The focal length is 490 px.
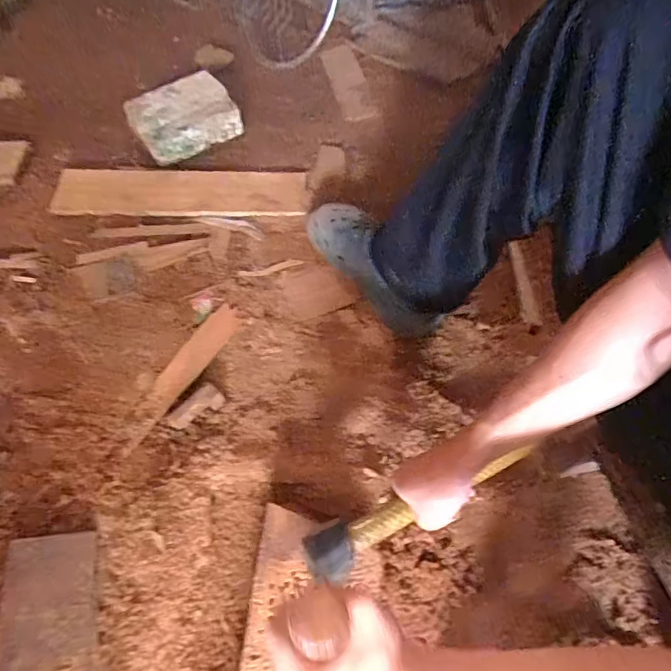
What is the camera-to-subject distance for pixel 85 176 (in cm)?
84.9

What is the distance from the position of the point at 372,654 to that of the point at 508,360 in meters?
0.515

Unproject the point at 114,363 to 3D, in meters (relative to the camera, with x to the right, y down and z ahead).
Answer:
(-0.309, 0.039, 0.690)

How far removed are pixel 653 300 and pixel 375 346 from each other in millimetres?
408

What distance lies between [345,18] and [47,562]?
47.04 inches

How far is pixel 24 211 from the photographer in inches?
31.78

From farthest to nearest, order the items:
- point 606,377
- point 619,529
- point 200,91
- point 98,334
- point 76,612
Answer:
point 200,91
point 98,334
point 619,529
point 76,612
point 606,377

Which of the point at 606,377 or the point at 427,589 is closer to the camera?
the point at 606,377

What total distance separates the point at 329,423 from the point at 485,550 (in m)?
0.238

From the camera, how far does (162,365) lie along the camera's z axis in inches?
26.87

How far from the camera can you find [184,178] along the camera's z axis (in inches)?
33.17

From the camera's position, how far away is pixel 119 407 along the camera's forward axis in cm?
64.9

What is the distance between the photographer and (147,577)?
0.511 metres

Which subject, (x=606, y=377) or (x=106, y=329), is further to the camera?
(x=106, y=329)

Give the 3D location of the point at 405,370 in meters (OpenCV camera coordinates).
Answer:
(0.100, 0.051, 0.709)

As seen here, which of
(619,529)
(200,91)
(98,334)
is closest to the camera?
(619,529)

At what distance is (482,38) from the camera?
1235 mm

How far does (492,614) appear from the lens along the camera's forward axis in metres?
0.541

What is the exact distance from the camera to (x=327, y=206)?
761 millimetres

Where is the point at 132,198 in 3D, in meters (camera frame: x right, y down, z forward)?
(-0.339, -0.228, 0.824)

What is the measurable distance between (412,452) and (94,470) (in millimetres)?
389

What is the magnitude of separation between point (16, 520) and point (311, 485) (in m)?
0.336

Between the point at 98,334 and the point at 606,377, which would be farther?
the point at 98,334
